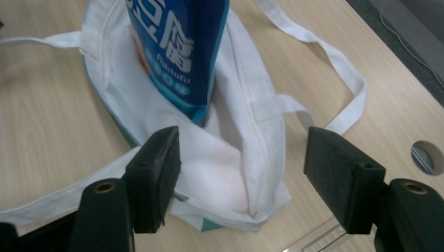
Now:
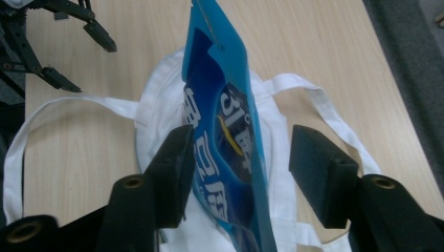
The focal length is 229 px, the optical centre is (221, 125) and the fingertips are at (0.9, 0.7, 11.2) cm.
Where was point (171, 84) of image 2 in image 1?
[115, 17]
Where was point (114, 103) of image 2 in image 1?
[53, 38]
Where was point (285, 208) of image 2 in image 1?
[261, 88]
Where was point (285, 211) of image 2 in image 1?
[261, 90]
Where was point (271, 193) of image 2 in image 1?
[242, 77]
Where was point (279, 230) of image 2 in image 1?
[261, 110]
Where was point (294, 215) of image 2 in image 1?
[272, 91]
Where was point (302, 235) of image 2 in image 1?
[285, 104]
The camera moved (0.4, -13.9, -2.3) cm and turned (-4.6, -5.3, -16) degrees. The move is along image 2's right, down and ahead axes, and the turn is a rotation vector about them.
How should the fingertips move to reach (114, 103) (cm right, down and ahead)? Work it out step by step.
Same point in image 1: (53, 38)
Lens distortion: small
Corrected for the turn = (53, 38) rotated by (4.6, 5.3, 16) degrees = (109, -18)
Disparity in y = -18 - 103 = -121 px
Pixels from centre = -18 - 125 = -143 px
Depth = (focal length · move down - pixels from centre · move ahead) / disparity = (229 · (-13.9) - (-143) · (-2.3)) / (-121) = (-3183.1 - 328.9) / (-121) = -3512 / (-121) = 29.0 cm
Right of the camera = (x - centre x) · depth / focal length = (114 - 221) · 29.0 / 229 = -13.6 cm
Down from the camera = (y - centre y) · depth / focal length = (103 - 125) · 29.0 / 229 = -2.8 cm
From the fingertips = (right, down, depth) - fingertips = (-13.6, -2.8, 29.0) - (0.9, 0.7, 11.2) = (-14.5, -3.5, 17.8) cm
Would the fingertips close on that exact spot? no
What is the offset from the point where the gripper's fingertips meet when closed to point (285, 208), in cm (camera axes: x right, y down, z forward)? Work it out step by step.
Same point in image 1: (261, 88)
Lens distortion: small
Corrected for the turn = (261, 88) rotated by (4.6, 5.3, 16) degrees = (295, 84)
Disparity in y = 84 - 208 = -124 px
Pixels from centre = 84 - 125 = -41 px
Depth = (focal length · move down - pixels from centre · move ahead) / disparity = (229 · (-13.9) - (-41) · (-2.3)) / (-124) = (-3183.1 - 94.3) / (-124) = -3277.4 / (-124) = 26.4 cm
Right of the camera = (x - centre x) · depth / focal length = (285 - 221) · 26.4 / 229 = 7.4 cm
Down from the camera = (y - centre y) · depth / focal length = (208 - 125) · 26.4 / 229 = 9.6 cm
From the fingertips = (right, down, depth) - fingertips = (7.4, 9.6, 26.4) - (0.9, 0.7, 11.2) = (6.5, 8.9, 15.2) cm
Would the fingertips close on that exact spot? no
